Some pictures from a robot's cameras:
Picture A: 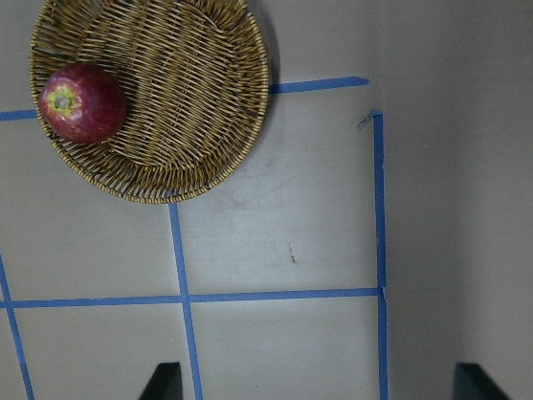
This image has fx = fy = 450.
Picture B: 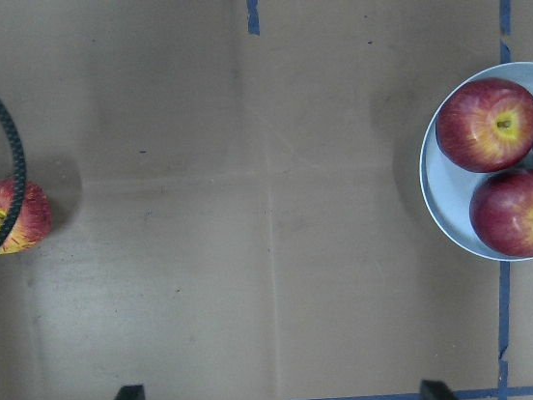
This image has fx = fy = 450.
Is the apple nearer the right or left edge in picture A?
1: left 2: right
1
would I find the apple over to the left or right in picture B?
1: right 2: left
1
